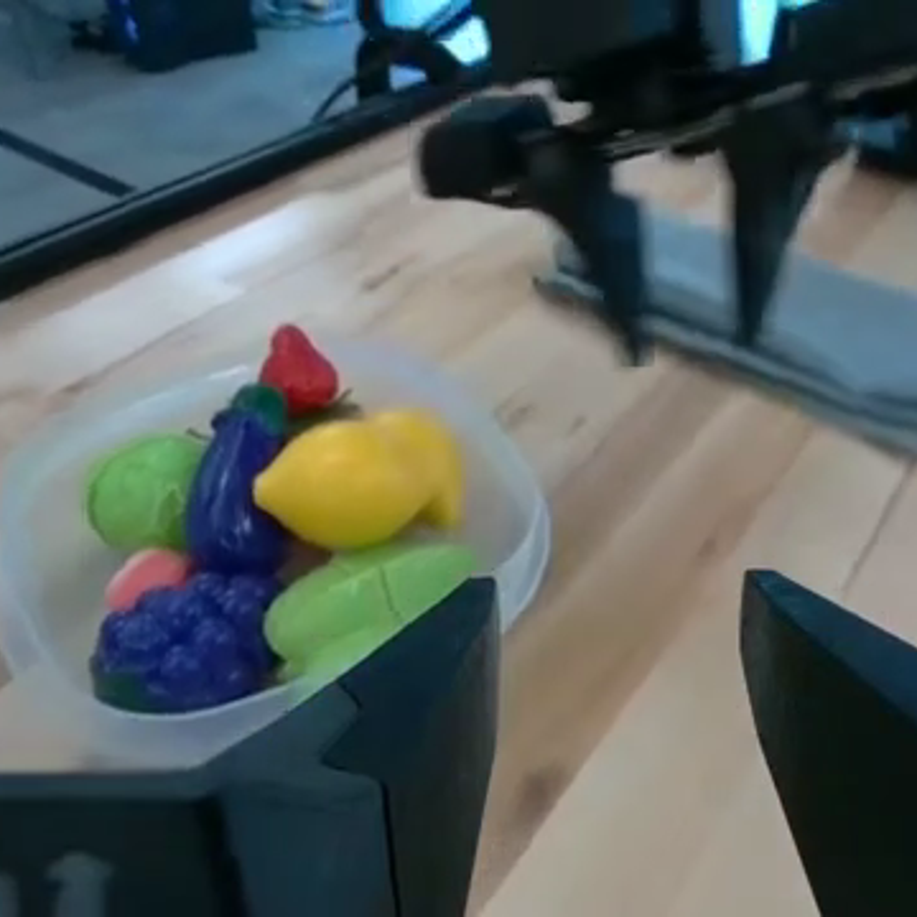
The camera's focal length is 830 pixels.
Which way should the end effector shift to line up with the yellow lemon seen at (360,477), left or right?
Hmm, left.
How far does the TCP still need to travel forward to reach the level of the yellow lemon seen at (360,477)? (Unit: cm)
Estimated 16 cm.
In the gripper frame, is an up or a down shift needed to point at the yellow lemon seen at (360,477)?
You'd move down.
